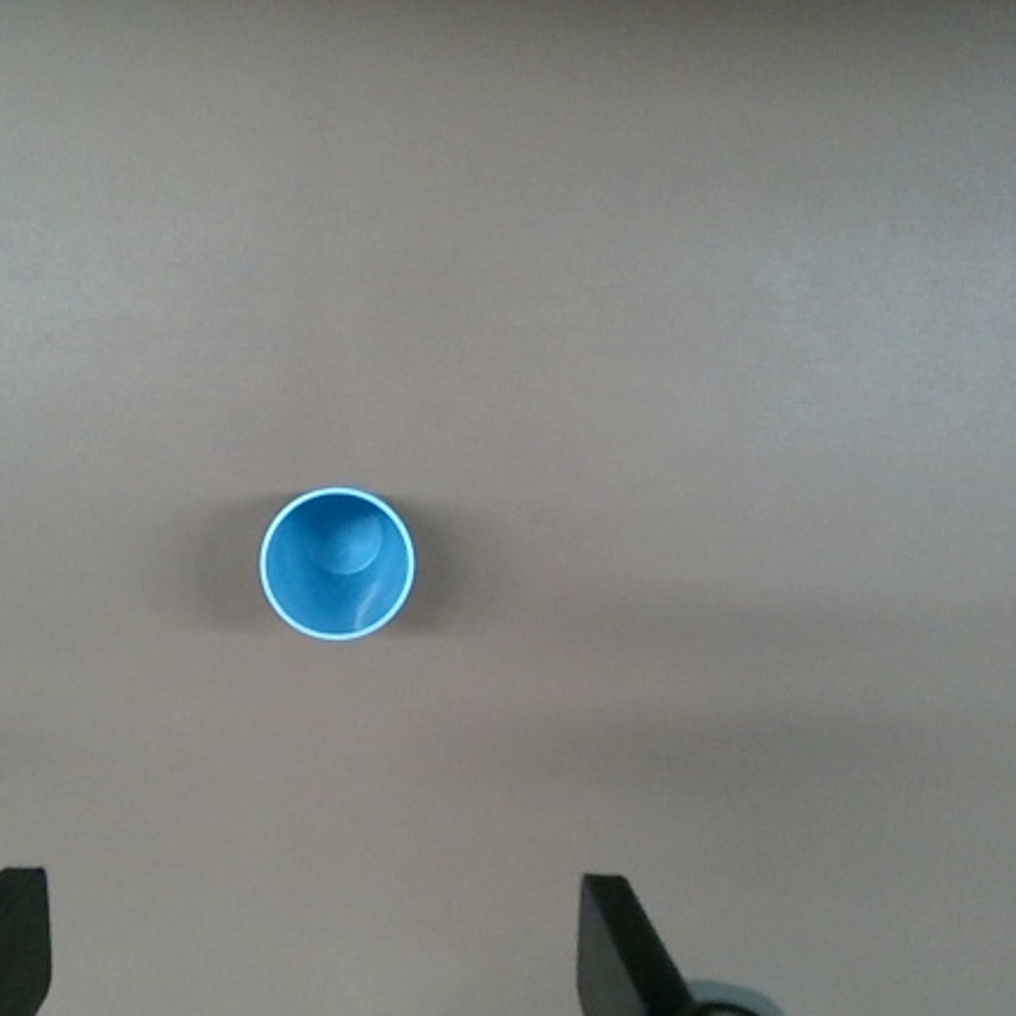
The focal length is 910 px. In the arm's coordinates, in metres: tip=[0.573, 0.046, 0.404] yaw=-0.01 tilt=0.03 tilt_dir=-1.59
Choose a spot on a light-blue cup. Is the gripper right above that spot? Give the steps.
Light-blue cup: at (337, 550)
Spot straight below the gripper: (358, 567)
Gap right in the picture ~ -0.013 m
Gap up in the picture ~ 0.011 m
Picture right, in the arm's axes = (cos(yaw), sin(yaw)) = (cos(-0.01), sin(-0.01)) = (1.000, -0.010)
Picture up, in the arm's axes = (-sin(yaw), cos(yaw)) = (0.010, 1.000)
Move = gap right * picture right + gap up * picture up = -0.013 * (1.000, -0.010) + 0.011 * (0.010, 1.000) = (-0.013, 0.011) m
Target = tip + move = (0.573, 0.046) + (-0.013, 0.011) = (0.560, 0.057) m
Length of the move = sqrt((-0.013)**2 + 0.011**2) = 0.017 m
Lined up (within 0.02 m)? 0.017 < 0.02, so yes
